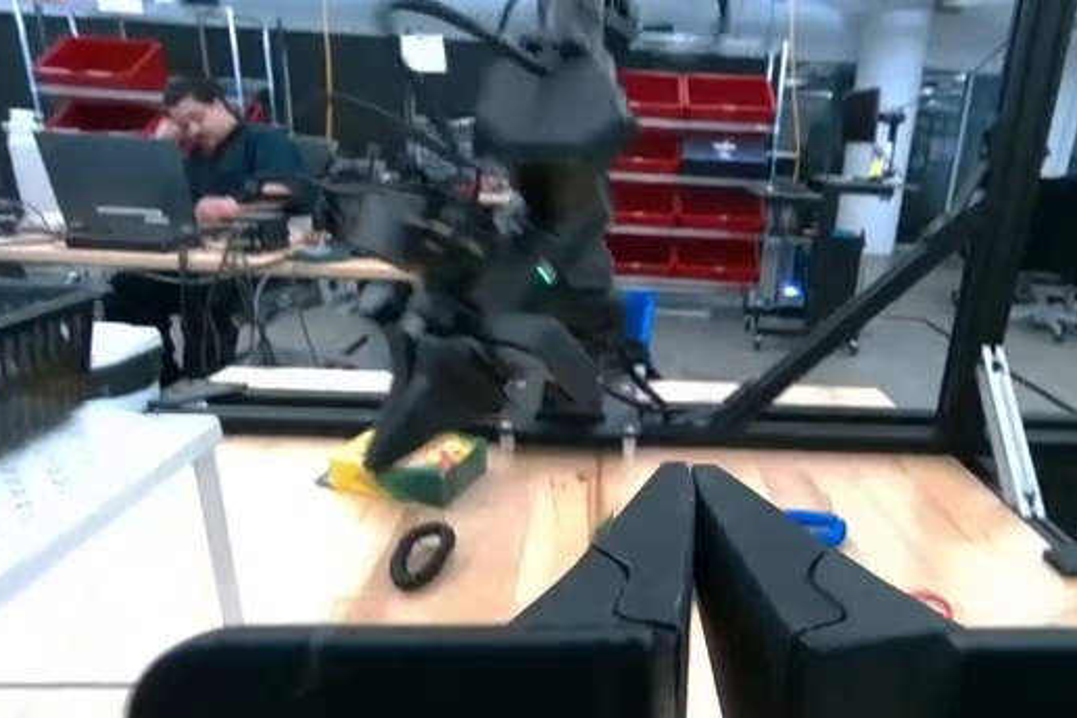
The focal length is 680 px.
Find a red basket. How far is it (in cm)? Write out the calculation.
Location: (725, 97)
Endpoints: (685, 99), (773, 99)
Size in the image = 773 - 685 = 88 px
Actual size: about 46.4 cm
Depth = focal length * actual size / size in the image = 680 * 46.4 / 88 = 358.5 cm
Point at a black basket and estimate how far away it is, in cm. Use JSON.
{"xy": [26, 322], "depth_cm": 25.0}
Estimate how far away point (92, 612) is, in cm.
37.3
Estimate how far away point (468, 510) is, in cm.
49.7
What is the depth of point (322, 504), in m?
0.498
